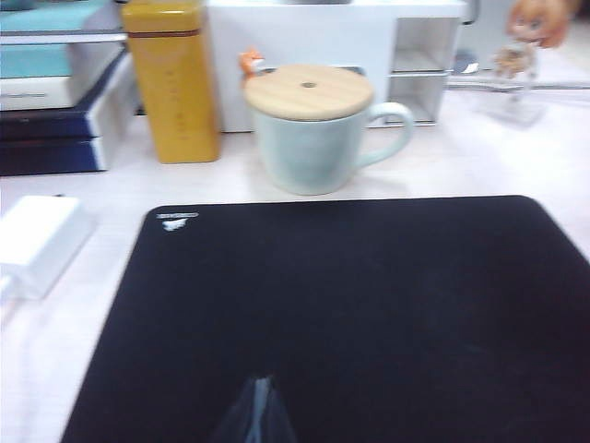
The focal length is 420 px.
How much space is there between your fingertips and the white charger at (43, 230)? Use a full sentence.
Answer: Measured from the fingertips, the white charger at (43, 230) is 9.6 in away.
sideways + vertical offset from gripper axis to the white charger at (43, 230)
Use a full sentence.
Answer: The in-plane displacement from the gripper axis to the white charger at (43, 230) amounts to 6.4 in left and 2.7 in down.
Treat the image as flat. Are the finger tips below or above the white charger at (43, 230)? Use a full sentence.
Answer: The finger tips appear below the white charger at (43, 230) in the image.
